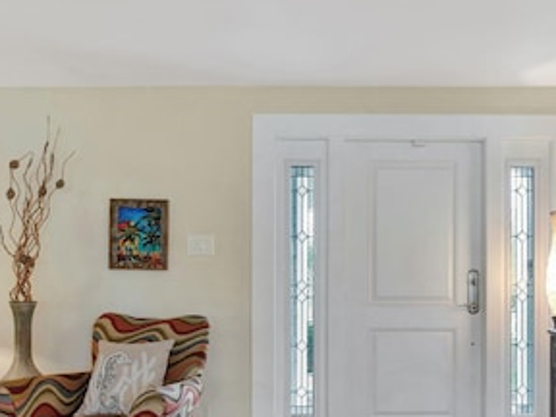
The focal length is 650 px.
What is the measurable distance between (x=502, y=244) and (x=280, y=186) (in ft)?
4.81

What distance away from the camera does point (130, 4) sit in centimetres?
313

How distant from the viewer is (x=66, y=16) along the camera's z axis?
129 inches

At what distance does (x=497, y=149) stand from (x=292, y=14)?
175 centimetres

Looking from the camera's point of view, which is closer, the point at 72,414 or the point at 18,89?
the point at 72,414

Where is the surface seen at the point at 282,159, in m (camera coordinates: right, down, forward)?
(0.04, -0.30, 4.25)

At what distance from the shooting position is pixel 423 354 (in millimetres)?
4120

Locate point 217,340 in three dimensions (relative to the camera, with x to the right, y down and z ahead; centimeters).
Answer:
(-38, 85, 413)

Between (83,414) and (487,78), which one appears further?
(487,78)

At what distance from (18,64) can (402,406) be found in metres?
3.11

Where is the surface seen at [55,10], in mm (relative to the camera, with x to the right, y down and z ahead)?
(-1024, -902, 3218)

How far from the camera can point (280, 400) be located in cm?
410

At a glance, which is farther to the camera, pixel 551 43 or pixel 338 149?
pixel 338 149

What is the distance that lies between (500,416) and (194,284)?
2.14 m

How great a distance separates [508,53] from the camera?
11.9ft

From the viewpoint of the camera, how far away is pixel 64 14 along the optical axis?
3255 millimetres

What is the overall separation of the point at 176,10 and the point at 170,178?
1327 mm

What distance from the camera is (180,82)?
13.8 feet

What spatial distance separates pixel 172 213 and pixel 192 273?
40 cm

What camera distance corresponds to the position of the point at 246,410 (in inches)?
161

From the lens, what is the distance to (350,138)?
4.23m
